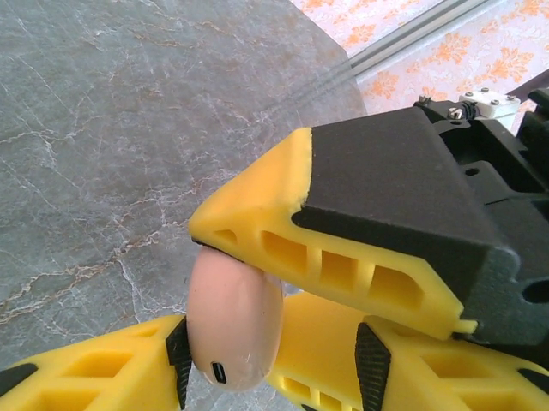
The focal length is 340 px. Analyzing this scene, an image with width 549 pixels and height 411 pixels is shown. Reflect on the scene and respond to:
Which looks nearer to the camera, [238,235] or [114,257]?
[238,235]

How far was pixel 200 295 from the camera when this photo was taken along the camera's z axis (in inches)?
3.17

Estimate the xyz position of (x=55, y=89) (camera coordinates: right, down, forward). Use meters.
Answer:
(-0.103, -0.056, 0.160)

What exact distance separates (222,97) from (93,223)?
0.152 m

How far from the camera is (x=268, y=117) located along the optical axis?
314 millimetres

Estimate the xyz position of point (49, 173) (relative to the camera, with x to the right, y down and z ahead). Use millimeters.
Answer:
(-97, -14, 146)

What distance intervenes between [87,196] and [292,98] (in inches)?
10.36

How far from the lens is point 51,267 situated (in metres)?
0.136

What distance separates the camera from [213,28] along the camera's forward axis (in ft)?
0.942

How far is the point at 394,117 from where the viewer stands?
8.8cm

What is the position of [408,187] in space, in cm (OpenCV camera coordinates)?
(2.6, -0.4, 6.4)

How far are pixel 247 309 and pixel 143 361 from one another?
25 mm

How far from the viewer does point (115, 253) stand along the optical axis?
158 millimetres

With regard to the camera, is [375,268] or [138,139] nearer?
[375,268]

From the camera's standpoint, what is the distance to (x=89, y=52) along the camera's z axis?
0.598 feet

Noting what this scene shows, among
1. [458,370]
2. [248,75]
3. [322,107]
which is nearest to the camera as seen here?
[458,370]

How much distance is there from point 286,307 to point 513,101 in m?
0.129

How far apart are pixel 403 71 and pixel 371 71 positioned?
60mm

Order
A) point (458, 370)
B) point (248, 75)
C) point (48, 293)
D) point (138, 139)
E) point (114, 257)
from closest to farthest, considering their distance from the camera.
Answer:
point (458, 370), point (48, 293), point (114, 257), point (138, 139), point (248, 75)

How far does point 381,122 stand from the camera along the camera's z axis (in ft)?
0.287

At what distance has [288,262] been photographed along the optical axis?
0.248 ft

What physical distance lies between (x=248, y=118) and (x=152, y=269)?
0.533 feet

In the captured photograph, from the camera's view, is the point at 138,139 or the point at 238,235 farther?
the point at 138,139
